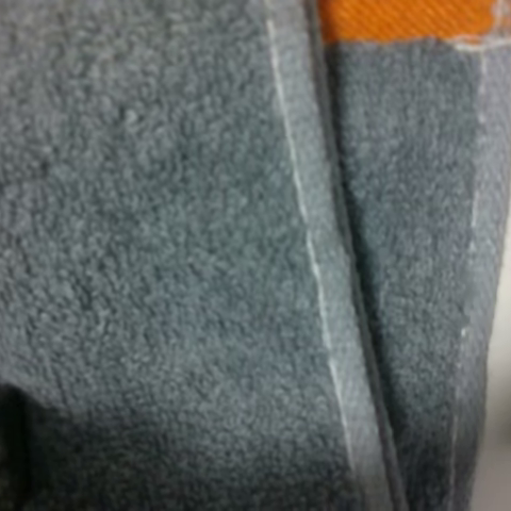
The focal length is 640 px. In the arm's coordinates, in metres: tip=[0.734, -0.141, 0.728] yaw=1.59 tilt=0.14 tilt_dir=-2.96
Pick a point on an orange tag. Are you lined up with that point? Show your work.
Orange tag: pixel (406, 18)
Where the gripper would land: (279, 424)
Error right in the picture ~ 0.019 m
Error up in the picture ~ 0.072 m
Picture right, in the arm's axes = (cos(yaw), sin(yaw)) = (cos(1.59), sin(1.59)) = (-0.019, 1.000)
Picture up, in the arm's axes = (-sin(yaw), cos(yaw)) = (-1.000, -0.019)
Move = error right * picture right + error up * picture up = 0.019 * (-0.019, 1.000) + 0.072 * (-1.000, -0.019) = (-0.072, 0.018) m
New position = tip + move = (0.734, -0.141) + (-0.072, 0.018) = (0.662, -0.123) m
Length of the move = sqrt((-0.072)**2 + 0.018**2) = 0.074 m
Lined up (within 0.02 m)? 0.074 >= 0.02, so no
